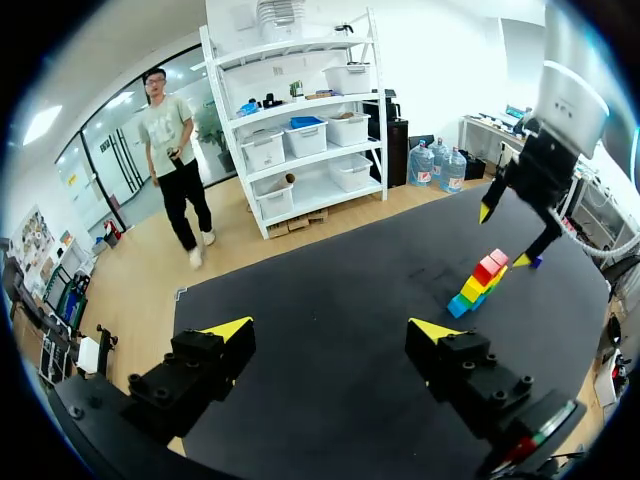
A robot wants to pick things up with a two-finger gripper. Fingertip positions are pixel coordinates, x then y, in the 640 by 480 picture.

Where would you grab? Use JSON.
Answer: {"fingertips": [[474, 261], [502, 286]]}

